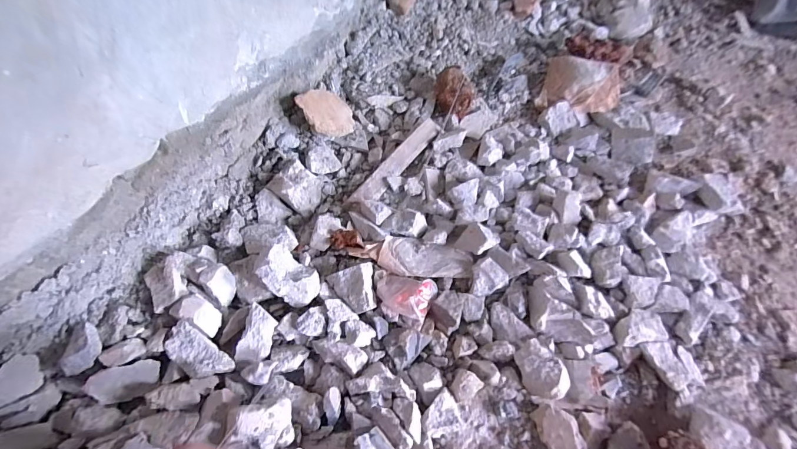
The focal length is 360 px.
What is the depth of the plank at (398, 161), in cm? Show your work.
Opposite edges: (431, 118), (352, 203)
Physical size ≈ 23.7 cm
Apparent size = √((431 − 352)² + (203 − 118)²) = 116 px
Depth = focal length × physical size / apparent size = 360 × 23.7 / 116 = 73.6 cm
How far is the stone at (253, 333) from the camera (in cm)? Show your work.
Opposite edges: (259, 304), (238, 362)
Physical size ≈ 9.1 cm
Apparent size = √((259 − 238)² + (362 − 304)²) = 62 px
Depth = focal length × physical size / apparent size = 360 × 9.1 / 62 = 52.8 cm
